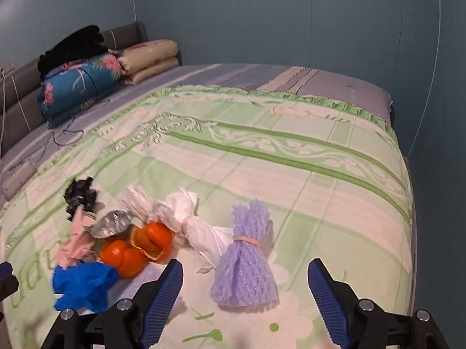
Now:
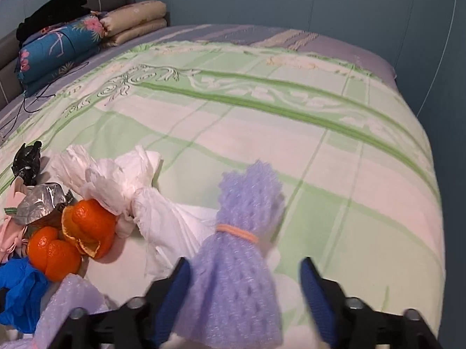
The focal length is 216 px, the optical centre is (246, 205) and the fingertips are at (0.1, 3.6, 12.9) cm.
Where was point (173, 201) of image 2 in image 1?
[210, 224]
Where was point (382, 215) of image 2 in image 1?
[345, 228]
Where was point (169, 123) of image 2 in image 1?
[200, 169]
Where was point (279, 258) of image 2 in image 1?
[276, 255]
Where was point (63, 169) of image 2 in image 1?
[130, 202]
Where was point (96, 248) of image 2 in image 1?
[159, 254]
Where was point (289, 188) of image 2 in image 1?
[283, 215]
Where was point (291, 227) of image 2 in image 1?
[283, 237]
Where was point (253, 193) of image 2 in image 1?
[257, 218]
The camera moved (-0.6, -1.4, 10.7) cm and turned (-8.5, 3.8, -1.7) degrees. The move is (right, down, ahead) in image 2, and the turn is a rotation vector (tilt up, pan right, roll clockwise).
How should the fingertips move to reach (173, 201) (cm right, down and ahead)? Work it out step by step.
In image 1: (210, 224)
Lens distortion: too large to triangulate
Depth by eye ~ 18.3 cm
Right of the camera ~ -6.4 cm
Down from the camera ~ -0.4 cm
From the fingertips = (right, down, depth) - fingertips = (-6.4, -0.4, 18.3) - (0.1, 3.6, 12.9) = (-6.5, -4.0, 5.4) cm
Is that point where the fingertips would close? no
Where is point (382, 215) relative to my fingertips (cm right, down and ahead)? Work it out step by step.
In image 1: (345, 228)
Lens distortion: too large to triangulate
Depth by eye ~ 15.5 cm
Right of the camera ~ 11.4 cm
Down from the camera ~ 0.8 cm
From the fingertips = (right, down, depth) - fingertips = (11.4, 0.8, 15.5) - (0.1, 3.6, 12.9) = (11.3, -2.8, 2.6) cm
Is that point where the fingertips would close? no
